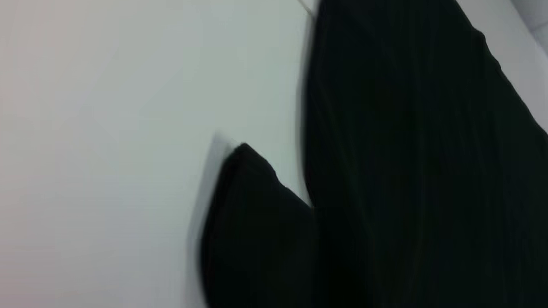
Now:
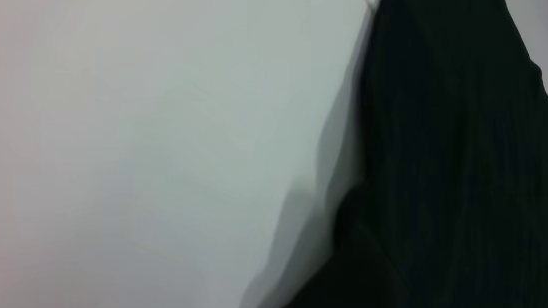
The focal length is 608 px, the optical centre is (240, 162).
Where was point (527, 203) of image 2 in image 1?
[485, 164]
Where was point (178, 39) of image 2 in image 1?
[138, 89]
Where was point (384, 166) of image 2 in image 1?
[342, 161]
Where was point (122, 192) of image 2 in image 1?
[111, 235]
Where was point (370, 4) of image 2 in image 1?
[308, 10]
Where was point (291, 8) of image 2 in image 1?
[236, 34]
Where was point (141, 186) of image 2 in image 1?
[126, 226]
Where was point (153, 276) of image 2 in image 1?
[149, 302]
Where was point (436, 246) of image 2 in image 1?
[400, 223]
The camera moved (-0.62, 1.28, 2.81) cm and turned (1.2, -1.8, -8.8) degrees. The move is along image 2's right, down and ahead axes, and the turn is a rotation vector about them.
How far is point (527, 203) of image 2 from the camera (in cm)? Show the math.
Match in image 1: (485, 164)
Lens distortion: small
Without the rotation = (485, 164) rotated by (-1.2, 1.8, 8.8) degrees = (503, 216)
Parallax in x = 503 − 527 = -24 px
Pixels from centre = 503 − 240 = 263 px
Depth = (focal length × move right − pixels from centre × move ahead) / parallax = (608 × (-0.62) − 263 × 2.81) / (-24) = (-376.96 − 739.03) / (-24) = -1115.99 / (-24) = 46.5 cm
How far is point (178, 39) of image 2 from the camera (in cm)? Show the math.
Match in image 1: (138, 89)
Lens distortion: small
Without the rotation = (138, 89) rotated by (-1.2, 1.8, 8.8) degrees = (169, 89)
Parallax in y = 89 − 39 = 50 px
Pixels from centre = 89 − 162 = -73 px
Depth = (focal length × move down − pixels from centre × move ahead) / parallax = (608 × 1.28 − (-73) × 2.81) / 50 = (778.24 − (-205.13)) / 50 = 983.37 / 50 = 19.7 cm
